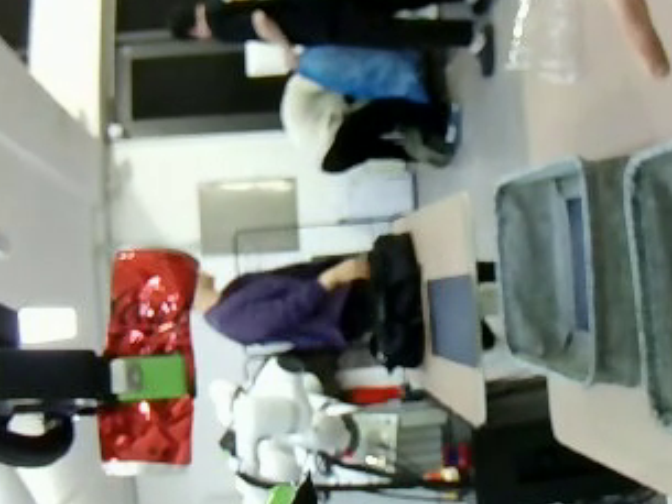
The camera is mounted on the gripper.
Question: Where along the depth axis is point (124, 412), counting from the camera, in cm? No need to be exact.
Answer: Roughly 43 cm

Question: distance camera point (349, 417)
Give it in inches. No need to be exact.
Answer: Roughly 88 in

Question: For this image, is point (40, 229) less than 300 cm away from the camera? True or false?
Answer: False

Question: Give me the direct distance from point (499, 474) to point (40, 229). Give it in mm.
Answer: Roughly 3347 mm

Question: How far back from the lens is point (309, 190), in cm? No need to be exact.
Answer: Roughly 604 cm

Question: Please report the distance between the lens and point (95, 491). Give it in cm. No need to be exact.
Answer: Roughly 465 cm

